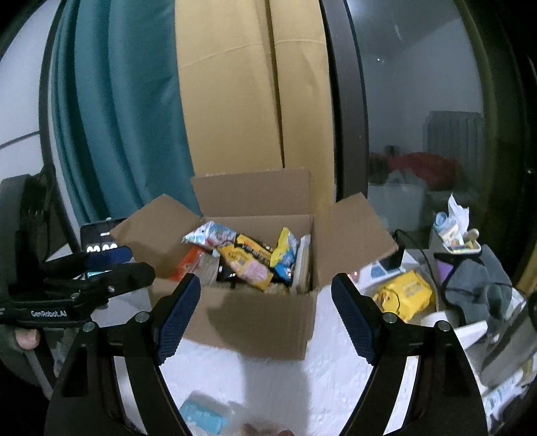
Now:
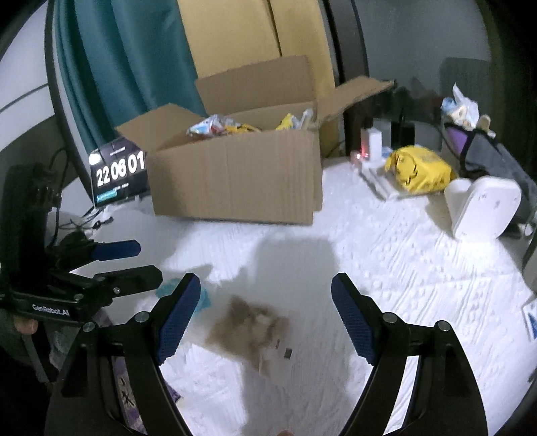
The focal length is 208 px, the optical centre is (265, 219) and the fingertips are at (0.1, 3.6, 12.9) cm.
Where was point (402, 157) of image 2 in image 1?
[388, 294]
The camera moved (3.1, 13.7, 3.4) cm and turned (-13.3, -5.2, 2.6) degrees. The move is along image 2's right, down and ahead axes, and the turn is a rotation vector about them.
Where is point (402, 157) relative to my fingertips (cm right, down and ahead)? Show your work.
In image 1: (388, 294)
Lens distortion: too large to triangulate
Estimated depth ≈ 24.2 cm
Right of the camera ≈ 19.8 cm
Down from the camera ≈ -9.1 cm
From the fingertips = (right, down, depth) - fingertips = (19.8, -9.1, 24.2) - (0.1, 3.6, 12.9) = (19.7, -12.7, 11.3) cm
Would the fingertips close on that exact spot? no
